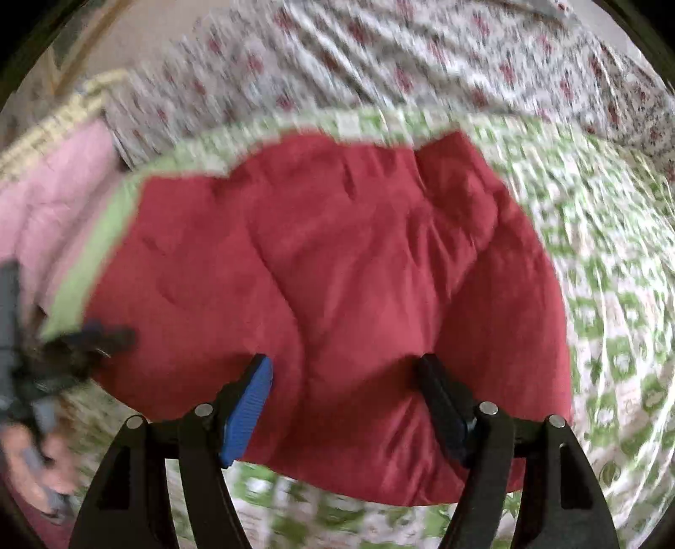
how far is the point at (361, 319) from the point at (465, 389) in real life
~2.3 inches
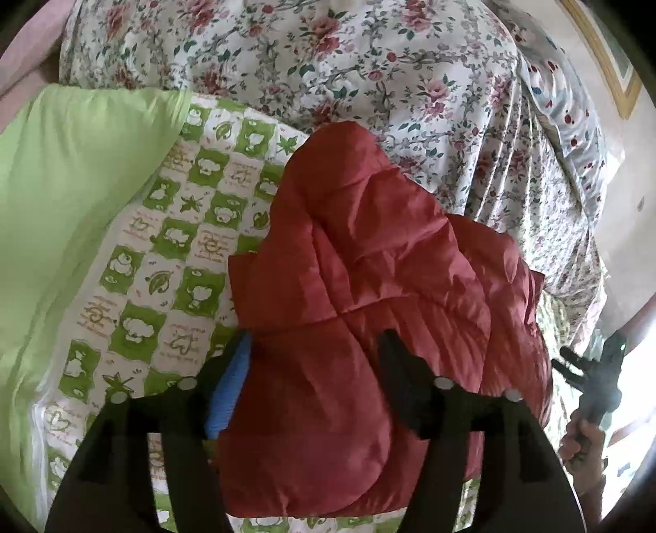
how far is the point at (477, 139) from the point at (418, 71) in real life
~4.9 inches
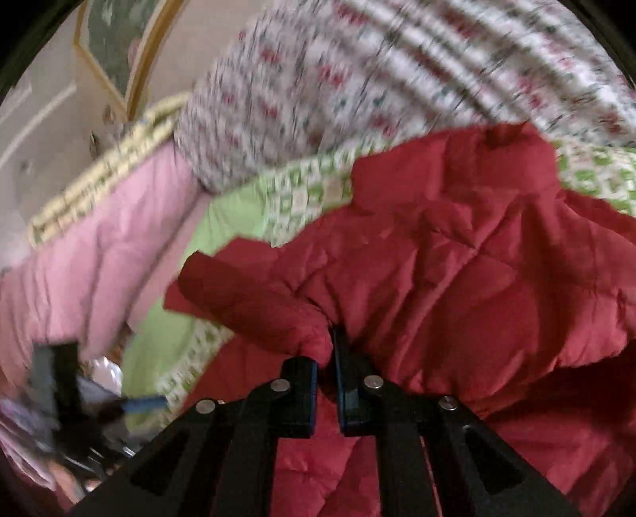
how far is the point at (462, 160) from the point at (282, 141) in real life
~13.3 inches
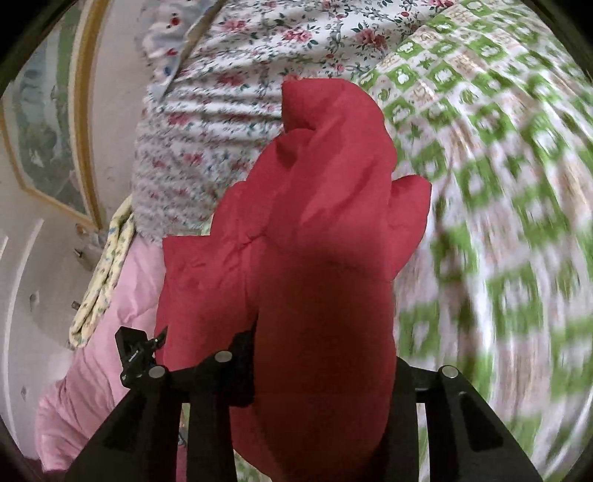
how far is the point at (250, 350) from the point at (443, 185) in real life
~7.6 inches
